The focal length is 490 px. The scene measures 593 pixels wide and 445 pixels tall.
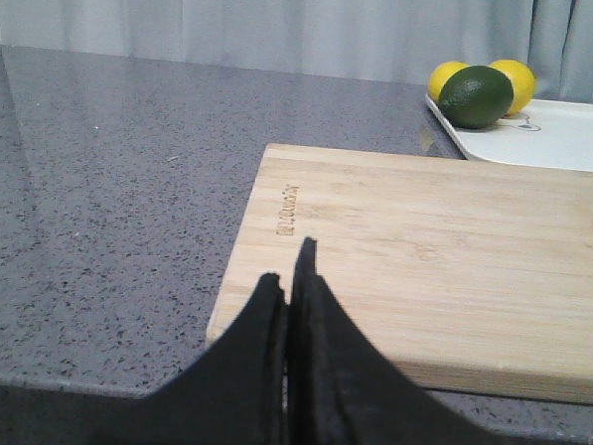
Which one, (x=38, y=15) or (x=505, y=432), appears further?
(x=38, y=15)

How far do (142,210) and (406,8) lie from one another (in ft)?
1.815

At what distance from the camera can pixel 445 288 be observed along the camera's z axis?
241mm

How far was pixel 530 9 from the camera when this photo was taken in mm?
683

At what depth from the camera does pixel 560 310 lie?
23.4cm

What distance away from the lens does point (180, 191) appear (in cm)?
35.2

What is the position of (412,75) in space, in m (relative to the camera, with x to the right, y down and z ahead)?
(0.181, -0.228, 0.750)

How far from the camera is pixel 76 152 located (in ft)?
1.319

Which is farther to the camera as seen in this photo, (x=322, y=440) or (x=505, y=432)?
(x=505, y=432)

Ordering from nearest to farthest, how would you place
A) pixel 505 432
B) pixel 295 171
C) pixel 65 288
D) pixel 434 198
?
pixel 505 432
pixel 65 288
pixel 434 198
pixel 295 171

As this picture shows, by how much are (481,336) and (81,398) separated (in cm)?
16.4

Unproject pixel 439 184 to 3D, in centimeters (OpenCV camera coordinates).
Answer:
(10.5, -2.8, 35.6)

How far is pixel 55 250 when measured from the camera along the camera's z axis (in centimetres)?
27.3

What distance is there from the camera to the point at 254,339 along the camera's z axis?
0.288ft

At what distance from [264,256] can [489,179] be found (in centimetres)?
20.8

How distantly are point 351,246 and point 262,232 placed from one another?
0.050 meters

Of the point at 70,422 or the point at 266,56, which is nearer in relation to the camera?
the point at 70,422

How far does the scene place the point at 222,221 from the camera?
0.317 meters

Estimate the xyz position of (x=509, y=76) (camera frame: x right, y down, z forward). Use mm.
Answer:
(249, -171, 567)

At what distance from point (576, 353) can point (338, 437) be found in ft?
0.601

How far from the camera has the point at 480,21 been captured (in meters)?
0.711

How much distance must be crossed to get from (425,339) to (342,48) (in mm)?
614

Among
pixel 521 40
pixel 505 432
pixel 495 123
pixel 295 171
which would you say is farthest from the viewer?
pixel 521 40
